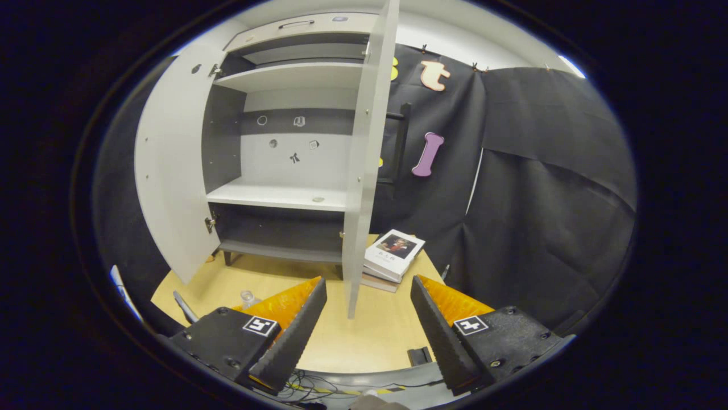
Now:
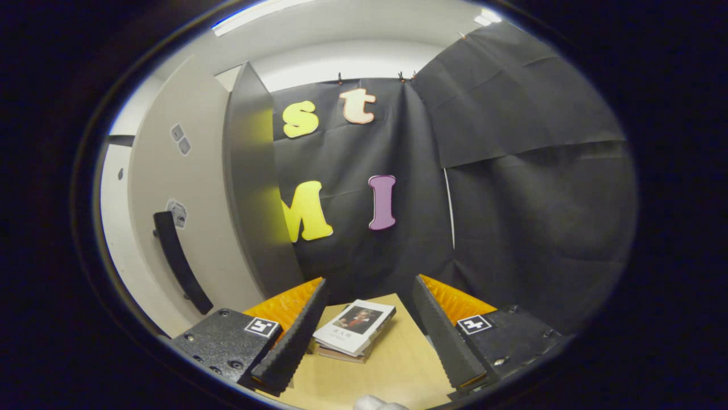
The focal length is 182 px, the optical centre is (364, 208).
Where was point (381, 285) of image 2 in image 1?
[402, 223]
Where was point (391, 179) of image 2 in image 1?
[441, 139]
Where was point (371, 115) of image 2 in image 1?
[442, 86]
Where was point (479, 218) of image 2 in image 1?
[496, 195]
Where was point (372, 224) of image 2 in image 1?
[414, 169]
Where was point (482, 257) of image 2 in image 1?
[487, 226]
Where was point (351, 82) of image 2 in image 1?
[433, 55]
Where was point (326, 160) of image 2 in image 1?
[394, 107]
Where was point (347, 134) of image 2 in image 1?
[418, 93]
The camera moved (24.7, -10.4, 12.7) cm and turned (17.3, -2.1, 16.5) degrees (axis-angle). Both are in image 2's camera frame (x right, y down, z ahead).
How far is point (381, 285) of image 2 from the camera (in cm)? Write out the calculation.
Same point in image 1: (402, 223)
Lens distortion: too large to triangulate
Depth by eye ≈ 94.8 cm
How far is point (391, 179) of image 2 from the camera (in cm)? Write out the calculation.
Same point in image 1: (441, 139)
Lens distortion: too large to triangulate
Depth by eye ≈ 90.2 cm
